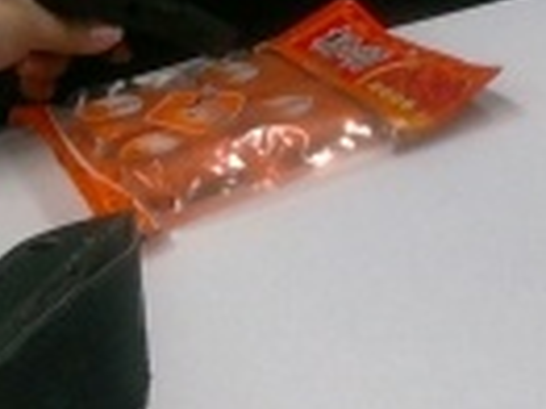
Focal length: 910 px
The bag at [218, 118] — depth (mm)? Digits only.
537
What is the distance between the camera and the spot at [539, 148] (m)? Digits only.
0.496
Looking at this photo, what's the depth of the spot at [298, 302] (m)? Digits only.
0.413
